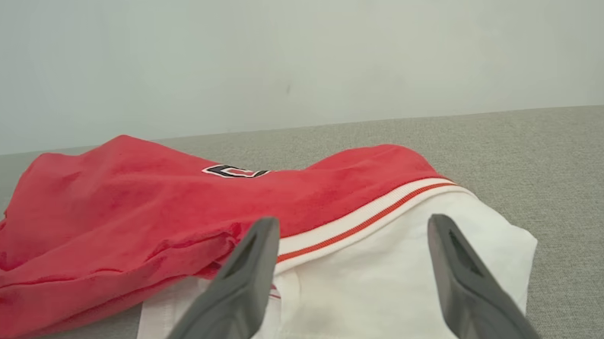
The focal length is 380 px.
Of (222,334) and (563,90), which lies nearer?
(222,334)

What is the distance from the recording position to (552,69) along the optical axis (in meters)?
0.553

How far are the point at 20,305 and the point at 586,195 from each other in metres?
0.386

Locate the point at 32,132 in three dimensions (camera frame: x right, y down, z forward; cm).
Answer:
(-49.3, -6.4, 78.0)

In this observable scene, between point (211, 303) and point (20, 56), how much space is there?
800 millimetres

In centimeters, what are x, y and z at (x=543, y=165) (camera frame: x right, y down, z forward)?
(20.8, -0.6, 29.4)

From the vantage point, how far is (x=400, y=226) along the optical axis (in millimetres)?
191

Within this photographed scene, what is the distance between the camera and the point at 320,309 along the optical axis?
178mm

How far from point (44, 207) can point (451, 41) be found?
1.786 ft

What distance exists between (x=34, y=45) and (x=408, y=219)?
0.737 m

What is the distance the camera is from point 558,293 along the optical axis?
18.3 centimetres

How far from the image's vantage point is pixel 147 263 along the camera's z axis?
0.710 feet

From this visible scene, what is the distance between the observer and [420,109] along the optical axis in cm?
62.3

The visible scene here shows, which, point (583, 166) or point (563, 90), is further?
point (563, 90)

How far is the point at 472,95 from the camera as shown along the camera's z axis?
0.595 metres

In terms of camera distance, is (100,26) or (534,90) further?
(100,26)

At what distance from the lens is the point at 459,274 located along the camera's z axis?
0.080 m

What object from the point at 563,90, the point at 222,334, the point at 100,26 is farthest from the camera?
the point at 100,26

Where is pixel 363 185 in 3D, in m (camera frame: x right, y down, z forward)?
(0.039, 0.010, 0.231)

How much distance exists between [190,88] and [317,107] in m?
0.214

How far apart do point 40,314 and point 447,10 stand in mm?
584

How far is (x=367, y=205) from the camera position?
0.658ft

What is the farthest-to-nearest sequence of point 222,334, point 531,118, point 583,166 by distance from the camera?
point 531,118, point 583,166, point 222,334
